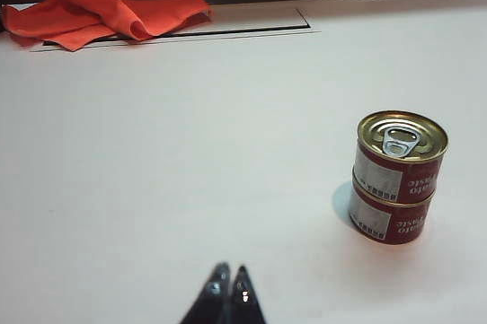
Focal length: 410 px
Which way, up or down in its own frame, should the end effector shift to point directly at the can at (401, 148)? Down
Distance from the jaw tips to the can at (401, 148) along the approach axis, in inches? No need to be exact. 6 inches
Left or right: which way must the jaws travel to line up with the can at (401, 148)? Right
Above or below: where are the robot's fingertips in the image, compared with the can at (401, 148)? Below
